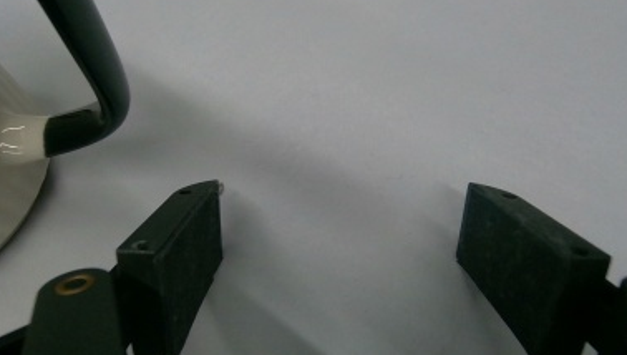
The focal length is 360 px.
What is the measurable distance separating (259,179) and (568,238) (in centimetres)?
8.0

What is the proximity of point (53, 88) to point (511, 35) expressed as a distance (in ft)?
0.602

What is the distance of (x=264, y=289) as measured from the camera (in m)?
0.097

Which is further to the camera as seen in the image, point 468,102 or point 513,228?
point 468,102

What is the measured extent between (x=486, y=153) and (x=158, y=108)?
115 mm

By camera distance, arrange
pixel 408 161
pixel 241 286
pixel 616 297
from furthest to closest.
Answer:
pixel 408 161, pixel 241 286, pixel 616 297

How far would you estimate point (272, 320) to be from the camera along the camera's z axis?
0.306 ft

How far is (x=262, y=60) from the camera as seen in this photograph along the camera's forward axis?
5.56 inches

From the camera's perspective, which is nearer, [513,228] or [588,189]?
[513,228]

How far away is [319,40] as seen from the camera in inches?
5.82

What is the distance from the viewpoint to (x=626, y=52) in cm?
14.8

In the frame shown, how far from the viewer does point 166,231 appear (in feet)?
0.213

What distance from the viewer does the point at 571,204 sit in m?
0.112

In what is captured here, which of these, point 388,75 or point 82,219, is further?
point 388,75

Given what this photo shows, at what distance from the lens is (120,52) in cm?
14.2

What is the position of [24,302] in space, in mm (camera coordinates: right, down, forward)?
(-77, 34, 94)

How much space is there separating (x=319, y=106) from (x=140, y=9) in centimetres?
9.6

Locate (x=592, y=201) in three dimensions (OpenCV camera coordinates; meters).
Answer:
(0.087, 0.007, 0.113)

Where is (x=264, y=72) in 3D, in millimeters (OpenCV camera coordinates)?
(-19, -41, 138)

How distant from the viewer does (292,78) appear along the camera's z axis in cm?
13.7

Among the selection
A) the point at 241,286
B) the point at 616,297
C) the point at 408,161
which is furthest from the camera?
the point at 408,161

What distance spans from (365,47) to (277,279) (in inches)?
3.89

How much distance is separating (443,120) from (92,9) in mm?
108
